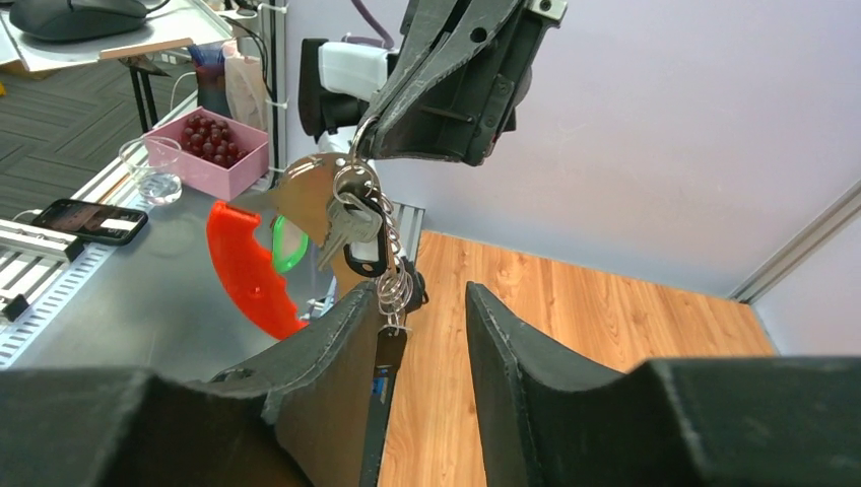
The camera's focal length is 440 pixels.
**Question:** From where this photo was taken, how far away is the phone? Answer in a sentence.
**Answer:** Measured from the camera, the phone is 690 millimeters away.

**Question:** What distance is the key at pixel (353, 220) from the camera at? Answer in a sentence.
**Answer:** Looking through the camera, the key at pixel (353, 220) is about 186 millimeters away.

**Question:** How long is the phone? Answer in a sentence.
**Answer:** The length of the phone is about 151 millimeters.

